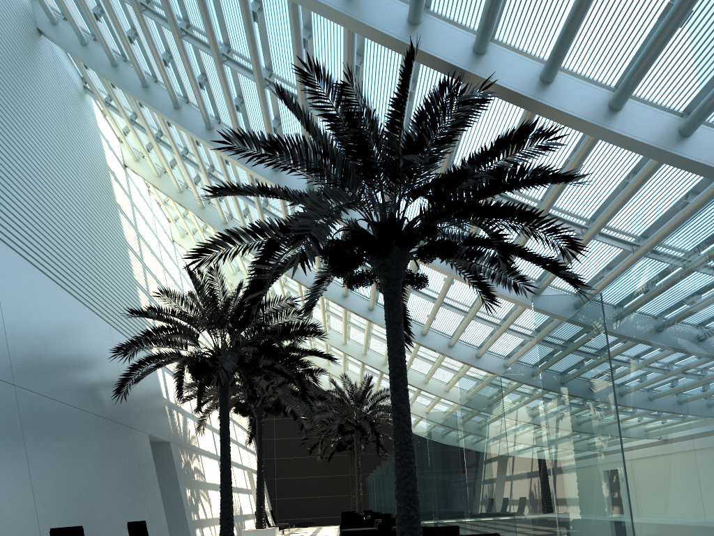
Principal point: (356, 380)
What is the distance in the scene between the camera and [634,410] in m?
3.98

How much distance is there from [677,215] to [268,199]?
1108 centimetres

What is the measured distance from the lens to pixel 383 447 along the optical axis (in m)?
35.1

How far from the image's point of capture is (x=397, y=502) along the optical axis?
7373 mm

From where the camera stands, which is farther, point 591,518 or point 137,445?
point 137,445

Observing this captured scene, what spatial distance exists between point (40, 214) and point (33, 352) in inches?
137

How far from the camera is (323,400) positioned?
65.0 ft

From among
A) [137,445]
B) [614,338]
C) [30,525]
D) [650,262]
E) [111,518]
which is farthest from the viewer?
[137,445]

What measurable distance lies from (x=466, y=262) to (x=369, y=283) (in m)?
1.66

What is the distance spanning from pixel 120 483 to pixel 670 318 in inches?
440

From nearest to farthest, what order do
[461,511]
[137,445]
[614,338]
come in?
[614,338], [461,511], [137,445]

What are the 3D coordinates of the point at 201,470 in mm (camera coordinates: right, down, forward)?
(-5124, 2941, 19989)

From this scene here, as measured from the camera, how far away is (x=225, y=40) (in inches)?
449

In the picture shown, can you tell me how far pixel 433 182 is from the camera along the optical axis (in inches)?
310

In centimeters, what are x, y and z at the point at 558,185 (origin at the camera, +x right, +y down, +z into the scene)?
(326, -315, 983)

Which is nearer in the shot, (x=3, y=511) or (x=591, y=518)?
(x=591, y=518)

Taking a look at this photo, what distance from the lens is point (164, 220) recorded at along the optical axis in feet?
85.0

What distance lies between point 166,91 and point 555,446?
1412 centimetres

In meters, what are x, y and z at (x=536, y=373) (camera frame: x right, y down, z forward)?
(1.74, -0.08, 5.88)

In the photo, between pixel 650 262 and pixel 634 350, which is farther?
pixel 634 350

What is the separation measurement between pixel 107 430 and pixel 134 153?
12.2 metres

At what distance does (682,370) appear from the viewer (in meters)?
3.41

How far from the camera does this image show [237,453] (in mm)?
29011
